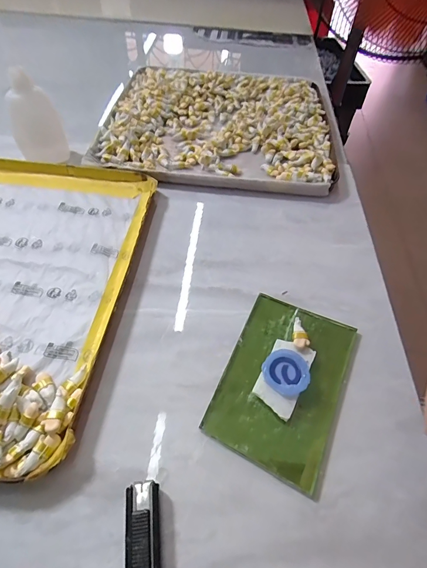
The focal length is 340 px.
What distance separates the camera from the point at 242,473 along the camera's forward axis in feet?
0.58

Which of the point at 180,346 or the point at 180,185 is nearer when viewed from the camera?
the point at 180,346

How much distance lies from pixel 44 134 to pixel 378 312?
32.0cm

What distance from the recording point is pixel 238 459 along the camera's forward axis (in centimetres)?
17.9

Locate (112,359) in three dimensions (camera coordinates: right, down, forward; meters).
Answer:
(-0.063, 0.047, 0.212)

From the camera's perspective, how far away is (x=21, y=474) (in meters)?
0.16

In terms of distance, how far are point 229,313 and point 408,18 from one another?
0.65 meters

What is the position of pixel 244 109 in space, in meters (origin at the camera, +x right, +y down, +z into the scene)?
(0.037, -0.206, 0.402)

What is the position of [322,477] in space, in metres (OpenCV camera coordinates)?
(0.056, 0.099, 0.175)

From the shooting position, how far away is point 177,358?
21.4 centimetres

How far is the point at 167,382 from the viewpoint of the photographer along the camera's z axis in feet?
0.67

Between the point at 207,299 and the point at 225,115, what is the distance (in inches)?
10.01

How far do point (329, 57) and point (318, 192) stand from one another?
1.58 meters

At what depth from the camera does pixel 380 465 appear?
180 millimetres

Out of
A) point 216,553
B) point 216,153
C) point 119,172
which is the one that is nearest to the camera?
point 216,553

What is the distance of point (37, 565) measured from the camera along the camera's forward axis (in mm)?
149

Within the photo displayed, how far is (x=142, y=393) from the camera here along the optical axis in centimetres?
20.0

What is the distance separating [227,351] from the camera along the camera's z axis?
21.7 cm

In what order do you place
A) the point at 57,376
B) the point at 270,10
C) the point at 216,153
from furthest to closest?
1. the point at 270,10
2. the point at 216,153
3. the point at 57,376

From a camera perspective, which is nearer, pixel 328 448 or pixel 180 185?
pixel 328 448

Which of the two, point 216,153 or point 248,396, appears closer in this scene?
point 248,396

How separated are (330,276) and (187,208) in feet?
0.44

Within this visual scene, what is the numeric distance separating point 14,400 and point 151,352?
0.08m
